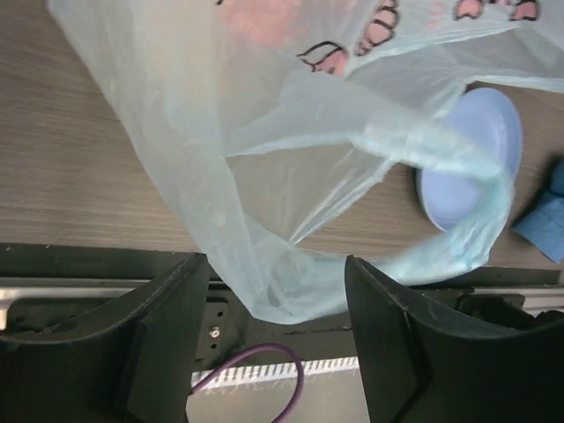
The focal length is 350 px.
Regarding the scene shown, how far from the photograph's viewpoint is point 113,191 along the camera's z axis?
308 mm

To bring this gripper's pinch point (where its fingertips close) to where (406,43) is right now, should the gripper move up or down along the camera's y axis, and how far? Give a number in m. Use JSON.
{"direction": "up", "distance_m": 0.156}

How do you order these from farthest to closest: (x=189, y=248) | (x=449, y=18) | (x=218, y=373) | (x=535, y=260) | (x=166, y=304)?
(x=535, y=260)
(x=218, y=373)
(x=189, y=248)
(x=449, y=18)
(x=166, y=304)

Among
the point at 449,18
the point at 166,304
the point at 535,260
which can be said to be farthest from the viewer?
the point at 535,260

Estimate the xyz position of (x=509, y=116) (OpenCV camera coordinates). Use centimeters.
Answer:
(32.1, -13.7, 48.3)

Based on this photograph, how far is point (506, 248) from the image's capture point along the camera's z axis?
614mm

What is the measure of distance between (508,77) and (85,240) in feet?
1.27

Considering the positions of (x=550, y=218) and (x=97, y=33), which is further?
(x=550, y=218)

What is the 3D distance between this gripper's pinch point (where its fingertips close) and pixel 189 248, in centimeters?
22.5

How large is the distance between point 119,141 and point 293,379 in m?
0.37

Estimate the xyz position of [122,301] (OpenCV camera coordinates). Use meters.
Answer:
(-0.043, 0.024, 0.092)

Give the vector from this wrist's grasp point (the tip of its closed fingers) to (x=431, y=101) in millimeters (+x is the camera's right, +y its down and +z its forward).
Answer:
(126, -111, 135)

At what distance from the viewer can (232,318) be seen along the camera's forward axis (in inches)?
15.57

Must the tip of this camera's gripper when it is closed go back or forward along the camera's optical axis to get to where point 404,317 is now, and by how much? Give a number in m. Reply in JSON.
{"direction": "back", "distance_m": 0.070}

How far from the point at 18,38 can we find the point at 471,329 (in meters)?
0.33

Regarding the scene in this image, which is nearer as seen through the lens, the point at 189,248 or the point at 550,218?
the point at 189,248

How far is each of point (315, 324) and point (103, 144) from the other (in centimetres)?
32.5

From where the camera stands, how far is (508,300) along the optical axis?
642 millimetres

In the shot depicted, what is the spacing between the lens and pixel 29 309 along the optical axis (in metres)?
0.30

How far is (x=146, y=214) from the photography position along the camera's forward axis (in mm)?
327

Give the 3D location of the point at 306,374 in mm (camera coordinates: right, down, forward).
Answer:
(32, 222, 473)

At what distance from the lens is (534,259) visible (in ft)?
2.20

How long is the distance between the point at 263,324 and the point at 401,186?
25.2 centimetres

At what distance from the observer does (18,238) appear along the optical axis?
0.937ft

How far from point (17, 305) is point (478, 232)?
38.2 cm

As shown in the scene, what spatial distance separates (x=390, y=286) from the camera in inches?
3.95

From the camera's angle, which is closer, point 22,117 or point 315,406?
point 22,117
